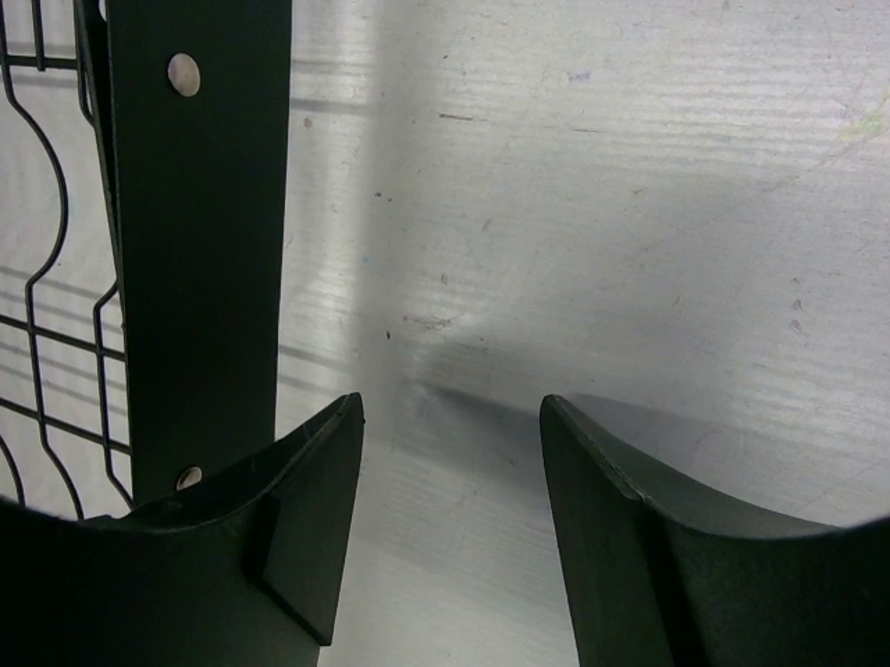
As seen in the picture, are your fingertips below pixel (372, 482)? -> no
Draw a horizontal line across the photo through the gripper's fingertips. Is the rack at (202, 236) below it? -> no
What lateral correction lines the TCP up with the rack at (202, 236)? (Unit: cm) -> 5.6 centimeters to the left
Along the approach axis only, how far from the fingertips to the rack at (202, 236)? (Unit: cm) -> about 1.6 centimeters
